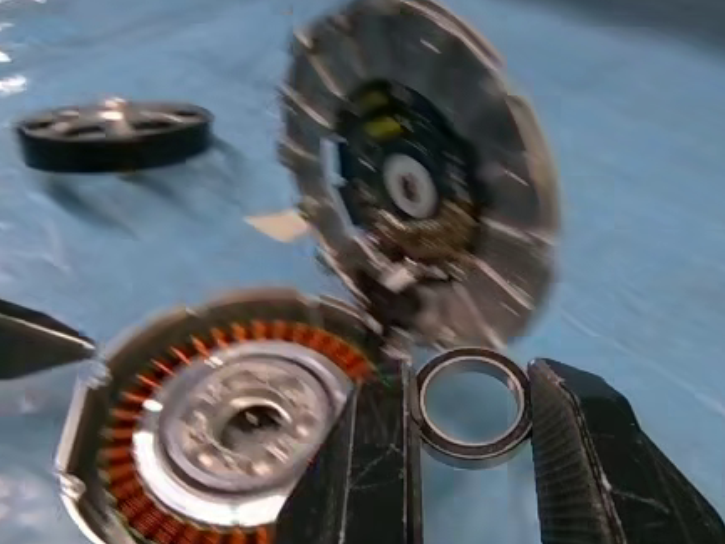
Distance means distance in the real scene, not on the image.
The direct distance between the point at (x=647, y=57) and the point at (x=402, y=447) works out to 15.2 inches.
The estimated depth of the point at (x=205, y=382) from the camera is 7.4 inches.
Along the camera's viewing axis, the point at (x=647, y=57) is 15.4 inches out.
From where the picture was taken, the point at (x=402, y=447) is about 2.9 inches away.
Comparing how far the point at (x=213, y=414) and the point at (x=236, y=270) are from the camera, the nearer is the point at (x=213, y=414).
